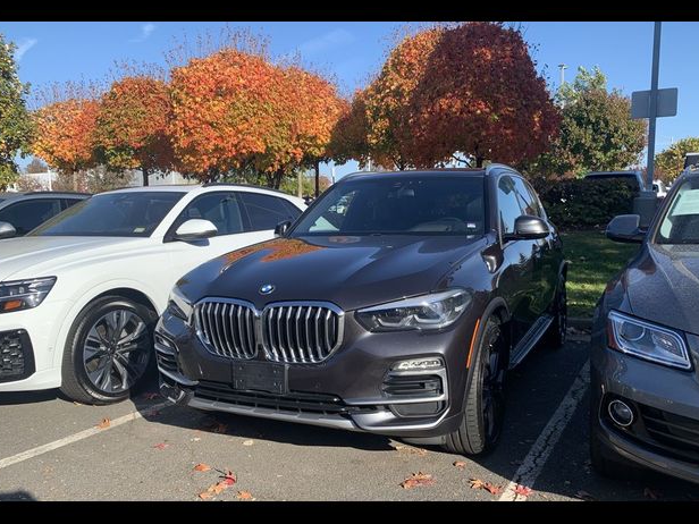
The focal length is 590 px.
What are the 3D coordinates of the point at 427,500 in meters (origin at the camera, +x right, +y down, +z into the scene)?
(0.40, 1.24, 3.09)

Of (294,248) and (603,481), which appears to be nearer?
(603,481)

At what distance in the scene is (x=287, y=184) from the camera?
47.0 m

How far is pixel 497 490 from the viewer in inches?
125

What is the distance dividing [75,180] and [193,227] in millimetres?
45241

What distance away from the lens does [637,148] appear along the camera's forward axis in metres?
36.9

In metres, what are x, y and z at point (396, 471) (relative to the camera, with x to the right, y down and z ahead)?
(0.27, 1.20, 3.40)

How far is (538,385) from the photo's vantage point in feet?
16.1

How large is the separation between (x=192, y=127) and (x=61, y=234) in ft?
50.2

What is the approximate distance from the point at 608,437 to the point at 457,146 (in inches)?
536

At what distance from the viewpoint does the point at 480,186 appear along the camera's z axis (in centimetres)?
453

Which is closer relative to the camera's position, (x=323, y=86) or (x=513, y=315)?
(x=513, y=315)

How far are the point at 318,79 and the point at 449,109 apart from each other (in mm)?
13957

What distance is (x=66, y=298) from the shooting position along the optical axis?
14.0ft

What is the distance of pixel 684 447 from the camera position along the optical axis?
2590mm

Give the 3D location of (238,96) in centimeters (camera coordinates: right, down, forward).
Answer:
(-373, -557, 2004)

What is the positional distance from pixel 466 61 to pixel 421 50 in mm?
6651

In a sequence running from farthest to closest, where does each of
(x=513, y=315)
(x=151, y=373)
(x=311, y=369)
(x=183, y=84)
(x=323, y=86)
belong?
(x=323, y=86), (x=183, y=84), (x=151, y=373), (x=513, y=315), (x=311, y=369)

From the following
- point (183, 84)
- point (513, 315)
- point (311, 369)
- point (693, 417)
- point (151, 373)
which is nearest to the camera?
point (693, 417)

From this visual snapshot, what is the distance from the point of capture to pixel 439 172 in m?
4.89

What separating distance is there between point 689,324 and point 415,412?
134cm

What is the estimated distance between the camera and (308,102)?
965 inches

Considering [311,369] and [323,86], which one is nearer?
[311,369]
